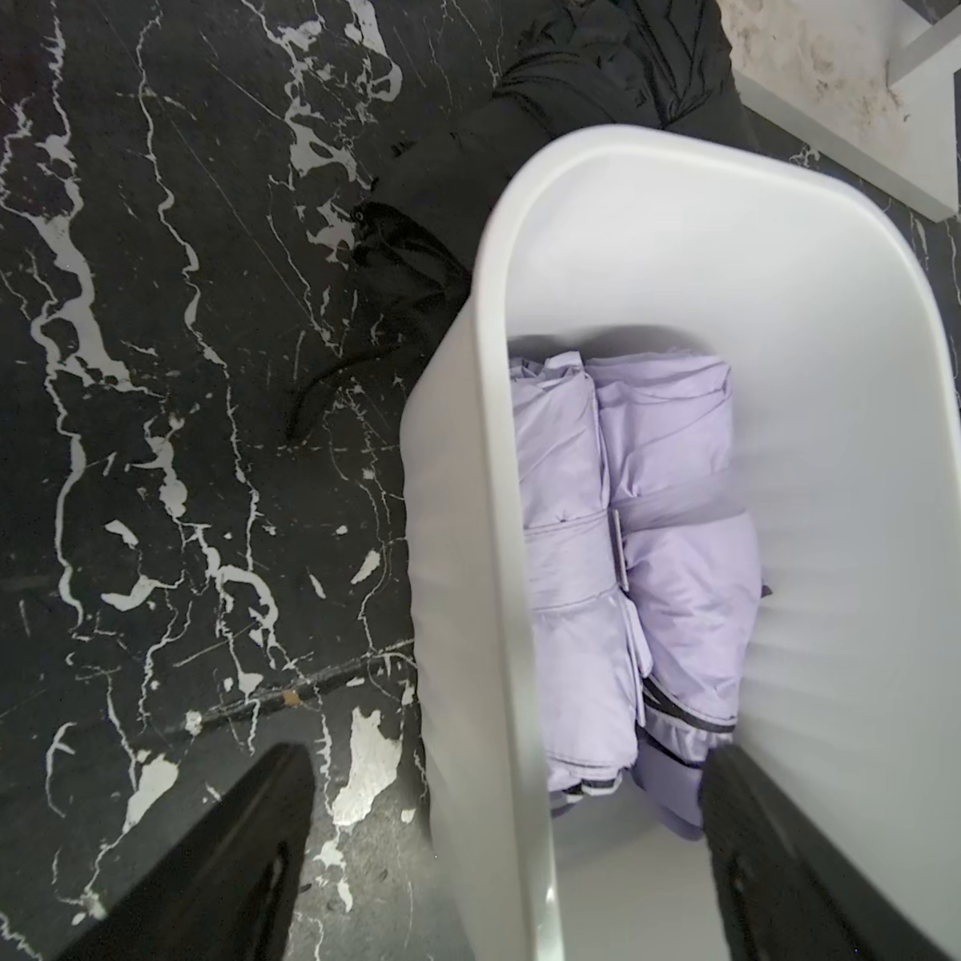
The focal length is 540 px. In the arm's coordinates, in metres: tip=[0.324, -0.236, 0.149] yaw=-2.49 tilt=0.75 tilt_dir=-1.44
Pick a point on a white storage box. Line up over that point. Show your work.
White storage box: at (657, 242)
Where the gripper would land: (507, 769)
Error right in the picture ~ 0.062 m
Error up in the picture ~ 0.125 m
Picture right, in the arm's axes = (cos(yaw), sin(yaw)) = (cos(-2.49), sin(-2.49)) = (-0.795, -0.606)
Picture up, in the arm's axes = (-sin(yaw), cos(yaw)) = (0.606, -0.795)
Move = error right * picture right + error up * picture up = 0.062 * (-0.795, -0.606) + 0.125 * (0.606, -0.795) = (0.026, -0.137) m
Goal = tip + move = (0.324, -0.236) + (0.026, -0.137) = (0.350, -0.373) m
Distance to move = sqrt(0.026**2 + (-0.137)**2) = 0.139 m
Already lined up (within 0.02 m)? 0.139 >= 0.02, so no
